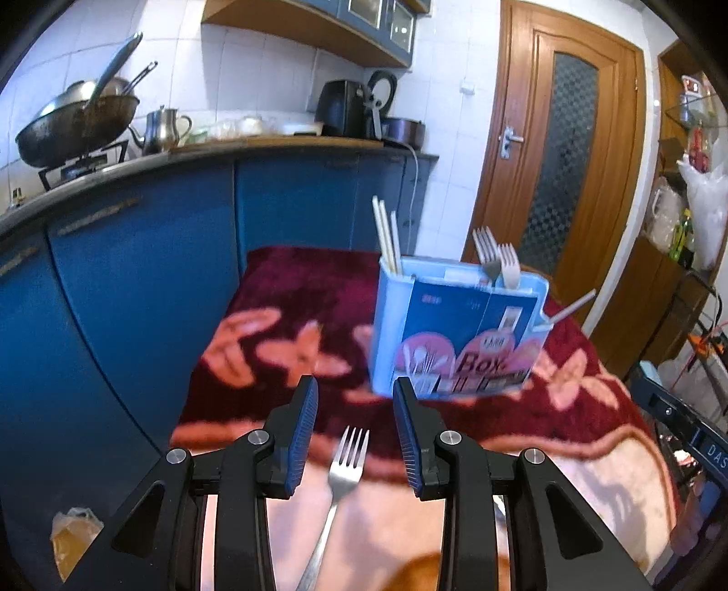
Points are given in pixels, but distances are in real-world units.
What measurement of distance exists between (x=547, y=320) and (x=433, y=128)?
57.27 inches

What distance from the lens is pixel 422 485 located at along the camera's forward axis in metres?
0.062

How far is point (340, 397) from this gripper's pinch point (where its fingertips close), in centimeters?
13.0

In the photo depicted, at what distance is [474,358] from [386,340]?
82mm

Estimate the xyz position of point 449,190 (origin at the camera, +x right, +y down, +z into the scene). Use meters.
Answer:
(0.513, -0.674, 1.407)

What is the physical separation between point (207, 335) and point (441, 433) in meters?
0.615

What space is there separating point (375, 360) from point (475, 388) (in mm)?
108

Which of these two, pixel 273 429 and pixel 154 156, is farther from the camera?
pixel 154 156

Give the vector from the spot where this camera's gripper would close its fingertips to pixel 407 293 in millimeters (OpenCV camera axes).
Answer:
(38, -48, 82)

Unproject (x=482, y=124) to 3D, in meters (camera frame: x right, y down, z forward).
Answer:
(0.652, -0.980, 1.128)

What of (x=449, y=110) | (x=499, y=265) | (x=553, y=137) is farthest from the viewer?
(x=449, y=110)

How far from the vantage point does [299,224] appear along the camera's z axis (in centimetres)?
70.8

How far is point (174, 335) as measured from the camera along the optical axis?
19.19 inches

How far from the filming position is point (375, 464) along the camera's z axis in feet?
0.645

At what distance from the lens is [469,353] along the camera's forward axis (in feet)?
0.761

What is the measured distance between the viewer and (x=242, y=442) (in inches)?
2.91

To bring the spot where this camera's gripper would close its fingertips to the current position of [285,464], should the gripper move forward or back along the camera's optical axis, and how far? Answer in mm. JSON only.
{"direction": "back", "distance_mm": 63}

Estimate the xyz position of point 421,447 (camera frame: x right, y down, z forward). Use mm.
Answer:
(18, 39, 73)

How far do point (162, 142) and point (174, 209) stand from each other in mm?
449

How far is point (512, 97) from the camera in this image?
0.946 m

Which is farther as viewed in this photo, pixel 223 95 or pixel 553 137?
pixel 553 137

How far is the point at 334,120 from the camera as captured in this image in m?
0.958

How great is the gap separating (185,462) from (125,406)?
1.888 ft

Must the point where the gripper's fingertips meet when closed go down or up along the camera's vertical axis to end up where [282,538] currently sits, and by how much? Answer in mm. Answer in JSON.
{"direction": "down", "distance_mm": 121}

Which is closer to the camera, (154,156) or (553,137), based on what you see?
(154,156)

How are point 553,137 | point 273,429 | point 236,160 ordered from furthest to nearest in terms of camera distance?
1. point 553,137
2. point 236,160
3. point 273,429

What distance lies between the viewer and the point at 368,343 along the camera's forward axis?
318 mm
